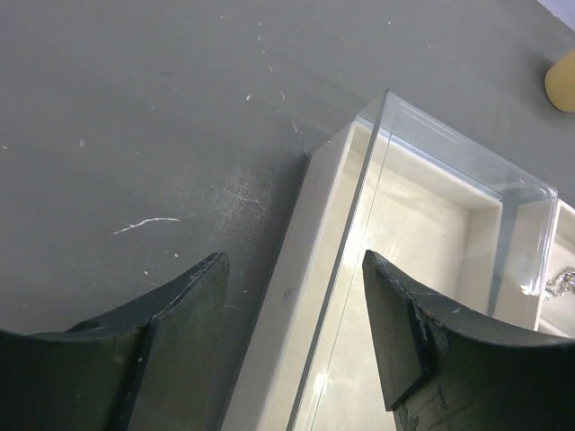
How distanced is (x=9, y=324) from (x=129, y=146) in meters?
0.124

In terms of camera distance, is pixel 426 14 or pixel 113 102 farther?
pixel 426 14

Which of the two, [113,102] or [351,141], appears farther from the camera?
[113,102]

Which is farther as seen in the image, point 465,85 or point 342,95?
point 465,85

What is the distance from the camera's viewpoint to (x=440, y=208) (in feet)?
0.807

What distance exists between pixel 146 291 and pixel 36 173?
9.7 cm

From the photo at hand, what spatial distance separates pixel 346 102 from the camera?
0.304 metres

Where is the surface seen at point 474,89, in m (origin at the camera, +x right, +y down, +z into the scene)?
(0.193, -0.134, 0.367)

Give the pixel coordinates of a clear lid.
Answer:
(449,192)

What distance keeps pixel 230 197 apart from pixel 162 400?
0.184m

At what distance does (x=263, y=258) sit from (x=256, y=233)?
1.8 cm

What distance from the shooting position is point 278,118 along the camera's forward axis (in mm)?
278

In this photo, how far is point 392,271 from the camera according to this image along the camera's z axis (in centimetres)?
11.8

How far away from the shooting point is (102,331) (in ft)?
0.224

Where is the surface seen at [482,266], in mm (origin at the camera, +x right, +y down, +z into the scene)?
(134, 35, 244)

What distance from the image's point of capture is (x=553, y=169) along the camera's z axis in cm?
39.4

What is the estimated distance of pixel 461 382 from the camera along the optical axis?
0.200 ft

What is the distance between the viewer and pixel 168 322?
0.270ft
